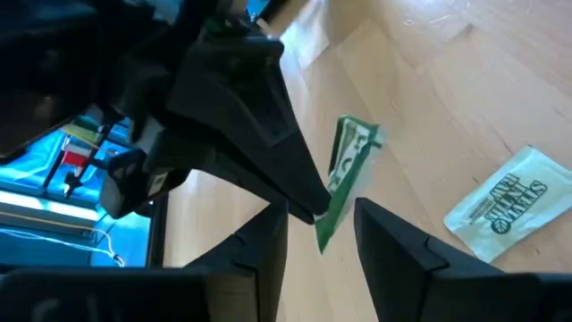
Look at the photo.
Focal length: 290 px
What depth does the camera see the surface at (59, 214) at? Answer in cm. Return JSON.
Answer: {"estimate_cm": 299.5}
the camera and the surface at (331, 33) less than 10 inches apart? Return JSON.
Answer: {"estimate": false}
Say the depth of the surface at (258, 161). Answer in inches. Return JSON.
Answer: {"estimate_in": 4.8}
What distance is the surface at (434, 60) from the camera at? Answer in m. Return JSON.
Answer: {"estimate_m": 0.222}
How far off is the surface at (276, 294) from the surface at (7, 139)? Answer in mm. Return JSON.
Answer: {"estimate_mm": 103}
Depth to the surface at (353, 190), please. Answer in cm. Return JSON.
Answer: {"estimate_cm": 11.7}
